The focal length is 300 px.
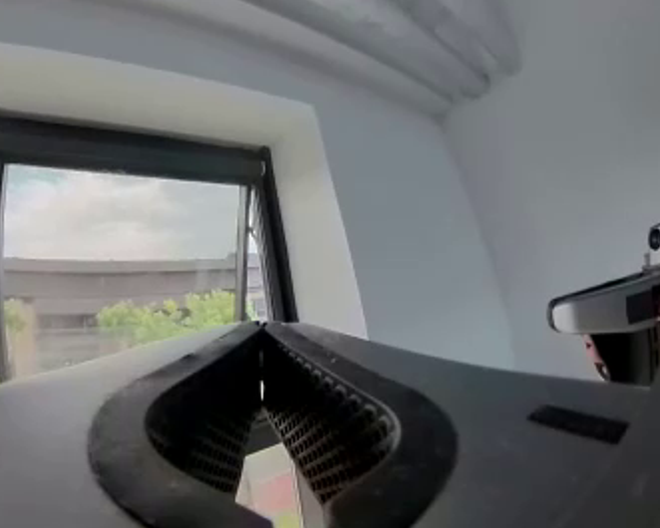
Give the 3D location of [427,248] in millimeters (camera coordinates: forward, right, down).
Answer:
(1007, 318, -44)

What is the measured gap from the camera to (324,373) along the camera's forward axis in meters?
0.086

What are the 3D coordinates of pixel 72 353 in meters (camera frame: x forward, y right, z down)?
(0.674, -0.691, 0.303)

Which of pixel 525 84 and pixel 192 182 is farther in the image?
pixel 525 84

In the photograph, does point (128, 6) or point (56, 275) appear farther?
point (56, 275)

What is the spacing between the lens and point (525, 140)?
1.270m

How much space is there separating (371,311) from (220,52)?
0.734 meters

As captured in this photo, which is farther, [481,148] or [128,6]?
[481,148]

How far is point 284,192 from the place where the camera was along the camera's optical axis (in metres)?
0.909

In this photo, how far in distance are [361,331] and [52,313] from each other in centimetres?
82.3

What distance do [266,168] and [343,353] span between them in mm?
935

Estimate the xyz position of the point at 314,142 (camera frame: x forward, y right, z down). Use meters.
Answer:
(0.787, -0.036, -0.332)

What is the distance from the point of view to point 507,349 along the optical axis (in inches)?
52.71

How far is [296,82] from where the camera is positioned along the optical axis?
74.8 cm

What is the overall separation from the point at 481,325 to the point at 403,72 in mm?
1002

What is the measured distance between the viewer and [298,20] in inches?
26.17

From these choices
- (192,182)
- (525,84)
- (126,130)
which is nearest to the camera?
(126,130)

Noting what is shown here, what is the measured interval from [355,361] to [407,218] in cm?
92.4

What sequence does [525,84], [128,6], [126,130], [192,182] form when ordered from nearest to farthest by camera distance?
1. [128,6]
2. [126,130]
3. [192,182]
4. [525,84]

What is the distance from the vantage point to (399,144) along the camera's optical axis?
1.075 metres

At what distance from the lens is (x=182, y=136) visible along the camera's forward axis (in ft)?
2.390

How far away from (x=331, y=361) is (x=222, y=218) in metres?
0.970

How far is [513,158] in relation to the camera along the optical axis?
52.07 inches
